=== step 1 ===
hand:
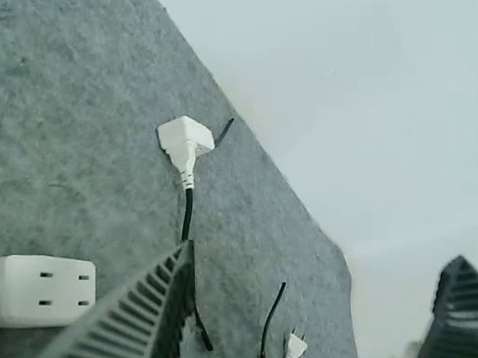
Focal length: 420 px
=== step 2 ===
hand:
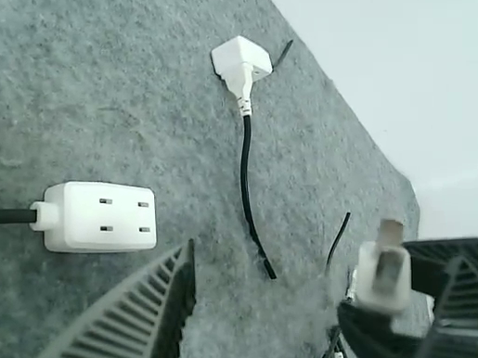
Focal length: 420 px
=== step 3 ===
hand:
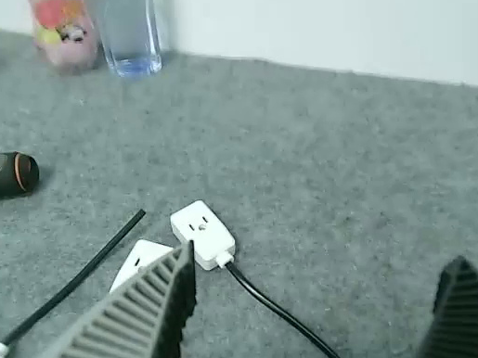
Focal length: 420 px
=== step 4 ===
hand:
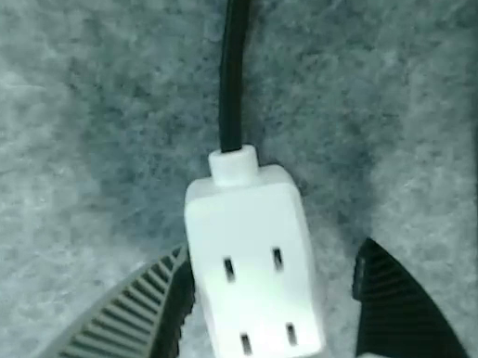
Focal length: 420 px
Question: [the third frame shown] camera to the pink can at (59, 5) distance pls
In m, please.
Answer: Roughly 0.414 m.

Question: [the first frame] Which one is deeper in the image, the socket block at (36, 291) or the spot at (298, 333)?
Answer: the spot at (298, 333)

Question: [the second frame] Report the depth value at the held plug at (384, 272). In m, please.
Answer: About 0.122 m from the camera.

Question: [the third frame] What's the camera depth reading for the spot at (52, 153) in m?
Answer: The camera is 0.386 m from the spot at (52, 153).

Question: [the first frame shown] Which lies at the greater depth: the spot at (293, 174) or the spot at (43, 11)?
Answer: The spot at (293, 174) is deeper.

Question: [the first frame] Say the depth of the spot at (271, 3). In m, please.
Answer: It's about 0.426 m away.

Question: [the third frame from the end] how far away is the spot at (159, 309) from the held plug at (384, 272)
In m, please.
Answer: roughly 0.068 m

